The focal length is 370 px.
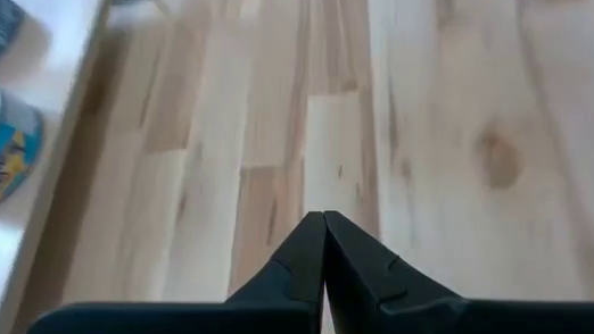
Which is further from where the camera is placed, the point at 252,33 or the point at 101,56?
the point at 101,56

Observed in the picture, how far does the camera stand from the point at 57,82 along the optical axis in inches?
10.50

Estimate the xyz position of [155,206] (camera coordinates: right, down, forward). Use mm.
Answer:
(-97, 27, 252)

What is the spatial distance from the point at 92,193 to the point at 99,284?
0.229ft

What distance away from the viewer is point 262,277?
66mm

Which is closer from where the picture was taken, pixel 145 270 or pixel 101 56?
pixel 145 270

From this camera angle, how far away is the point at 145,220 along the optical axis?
0.818ft

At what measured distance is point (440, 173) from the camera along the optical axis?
205 mm

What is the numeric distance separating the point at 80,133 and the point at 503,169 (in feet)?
1.02

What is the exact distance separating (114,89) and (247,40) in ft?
0.41

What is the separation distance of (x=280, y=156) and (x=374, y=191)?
2.57 inches

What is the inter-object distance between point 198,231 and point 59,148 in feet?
0.37

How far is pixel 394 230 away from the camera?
7.88 inches

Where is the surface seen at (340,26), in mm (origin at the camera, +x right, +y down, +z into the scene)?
(32, -102, 268)

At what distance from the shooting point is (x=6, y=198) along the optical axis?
233 millimetres

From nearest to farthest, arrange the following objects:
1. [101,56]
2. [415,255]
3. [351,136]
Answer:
[415,255]
[351,136]
[101,56]

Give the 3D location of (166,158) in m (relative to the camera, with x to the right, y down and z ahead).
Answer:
(-0.094, -0.006, 0.265)

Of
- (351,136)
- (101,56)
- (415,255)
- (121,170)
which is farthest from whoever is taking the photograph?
(101,56)

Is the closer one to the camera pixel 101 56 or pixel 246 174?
pixel 246 174

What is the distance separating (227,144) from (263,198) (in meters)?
0.05

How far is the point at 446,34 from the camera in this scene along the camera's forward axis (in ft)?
0.79

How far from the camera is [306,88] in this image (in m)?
0.25

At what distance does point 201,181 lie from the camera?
0.817ft
